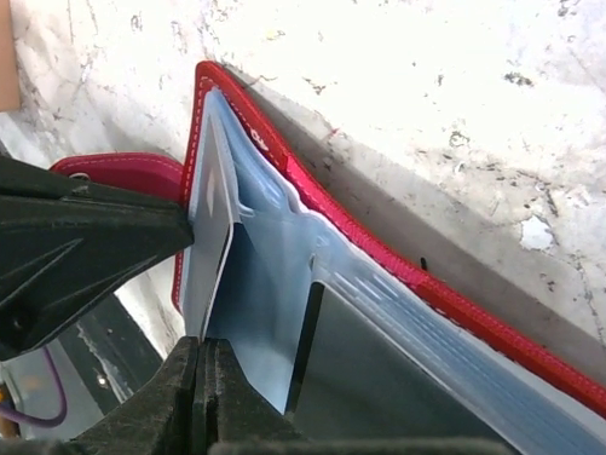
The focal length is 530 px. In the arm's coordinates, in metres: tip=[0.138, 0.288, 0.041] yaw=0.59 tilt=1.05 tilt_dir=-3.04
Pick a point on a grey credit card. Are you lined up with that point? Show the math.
Grey credit card: at (211, 206)
Spot straight below the gripper: (248, 330)
Gap right in the image ≈ -0.022 m
Gap up in the image ≈ 0.032 m
Image right, in the arm's axes = (cos(yaw), sin(yaw)) = (cos(0.59), sin(0.59)) = (0.831, 0.556)
Image up, in the arm's axes = (-sin(yaw), cos(yaw)) = (-0.556, 0.831)
Move = gap right × image right + gap up × image up = -0.022 × (0.831, 0.556) + 0.032 × (-0.556, 0.831) = (-0.036, 0.014) m
New position = tip + move = (0.138, 0.288) + (-0.036, 0.014) = (0.102, 0.302) m
Length of the move = √((-0.036)² + 0.014²) = 0.039 m
Lined up (within 0.02 m)? 0.039 ≥ 0.02, so no
